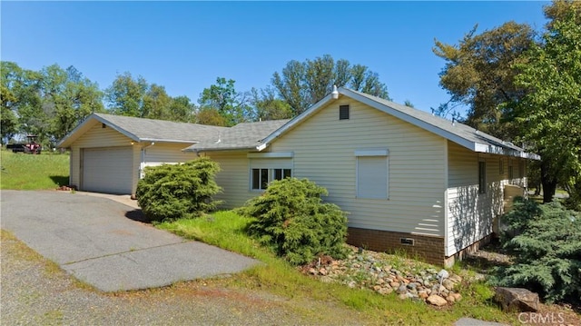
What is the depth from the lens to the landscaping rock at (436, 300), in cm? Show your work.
Edge pixels: (426, 298), (447, 303)
Physical size across the line of sight ≈ 39.8 cm
Size in the image = √((447 - 426)² + (303 - 298)²) = 22 px
Focal length ≈ 340 px
Depth = focal length × physical size / size in the image = 340 × 39.8 / 22 = 615.1 cm
